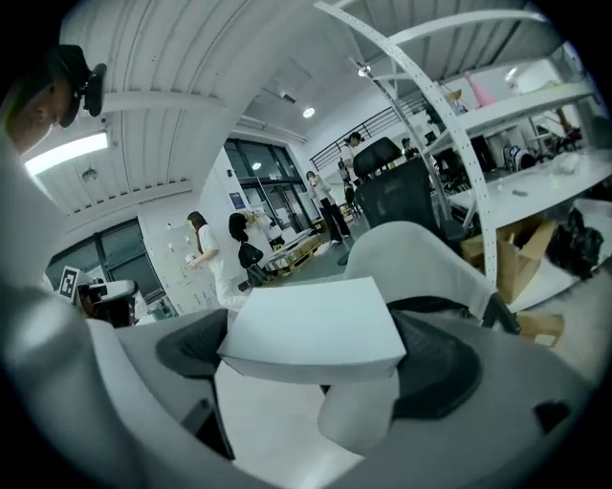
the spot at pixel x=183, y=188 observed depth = 218 cm
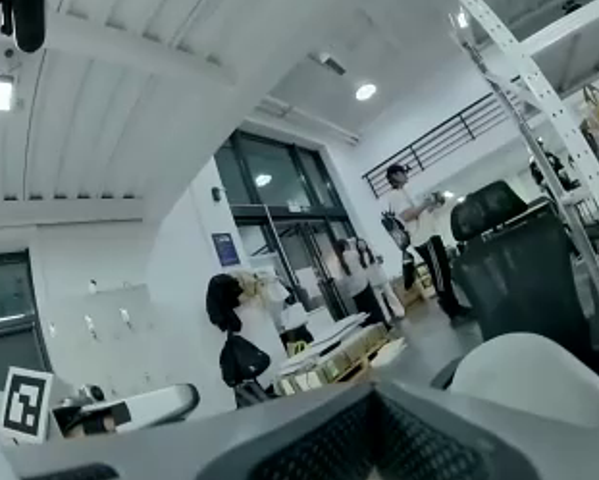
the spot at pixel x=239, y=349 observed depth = 274 cm
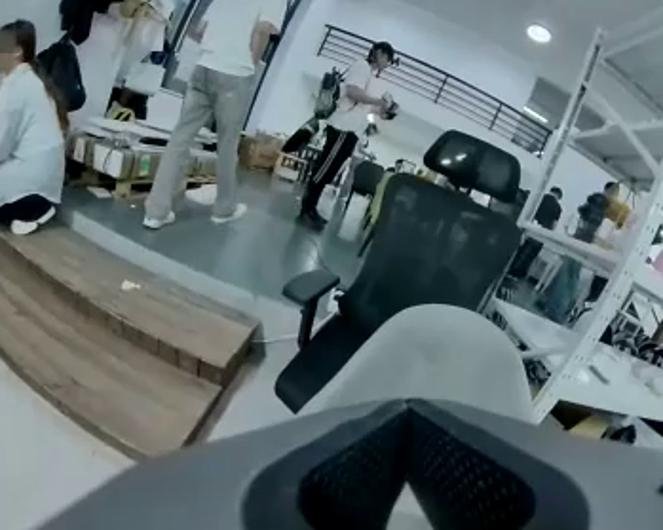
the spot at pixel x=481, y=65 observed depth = 500 cm
